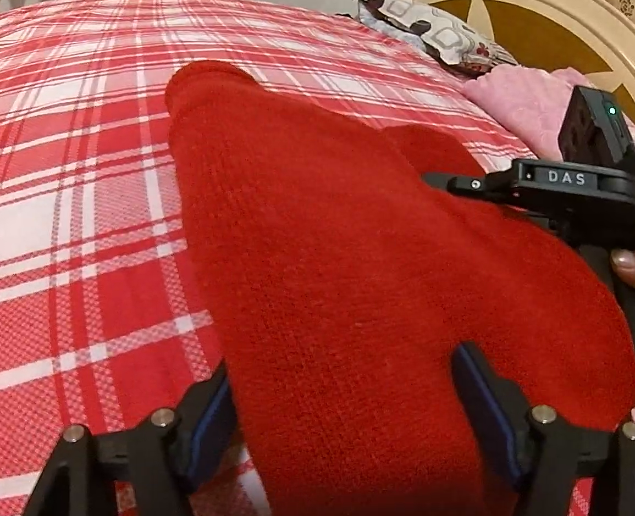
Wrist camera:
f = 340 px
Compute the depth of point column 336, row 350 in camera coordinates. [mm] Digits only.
92
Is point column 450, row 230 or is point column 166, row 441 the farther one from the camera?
point column 450, row 230
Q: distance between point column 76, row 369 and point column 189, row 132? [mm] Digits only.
110
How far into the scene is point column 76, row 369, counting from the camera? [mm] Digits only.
95
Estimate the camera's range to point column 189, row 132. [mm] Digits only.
138
